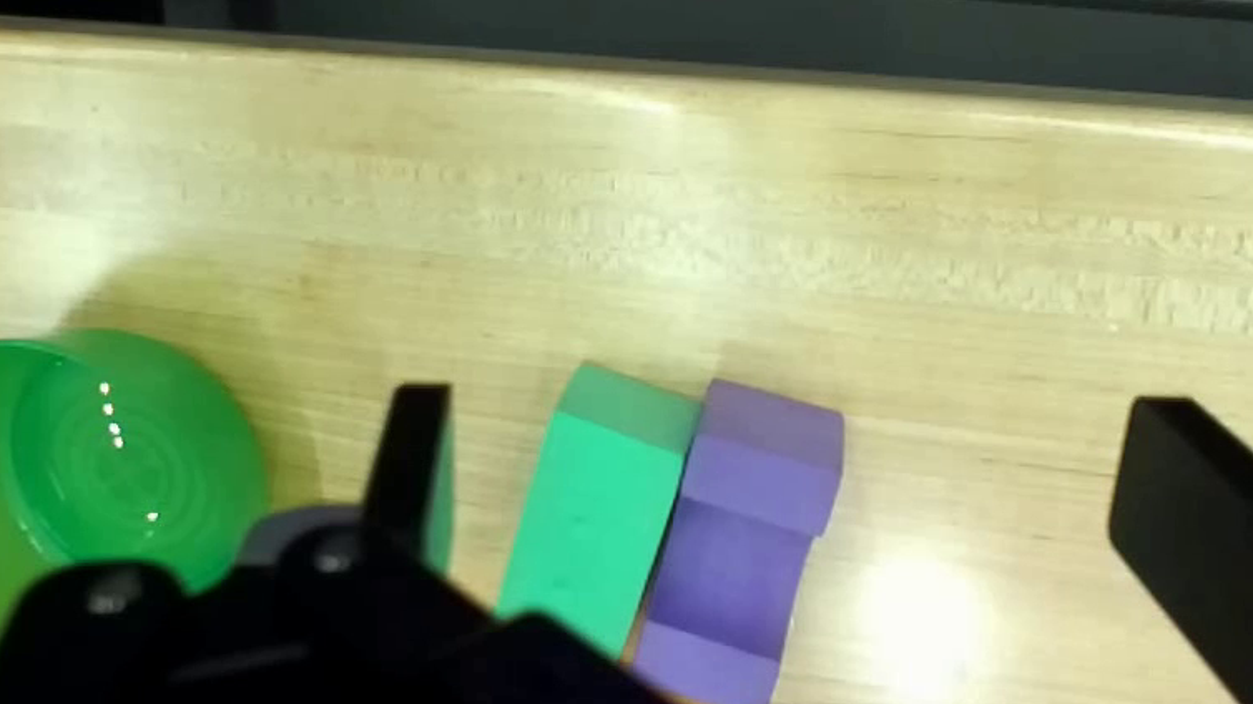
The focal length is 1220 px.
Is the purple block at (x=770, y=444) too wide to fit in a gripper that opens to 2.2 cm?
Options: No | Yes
Yes
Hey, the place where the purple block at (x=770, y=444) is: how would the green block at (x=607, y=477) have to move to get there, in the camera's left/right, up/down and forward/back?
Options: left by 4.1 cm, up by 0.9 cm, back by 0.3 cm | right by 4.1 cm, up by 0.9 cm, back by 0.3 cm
right by 4.1 cm, up by 0.9 cm, back by 0.3 cm
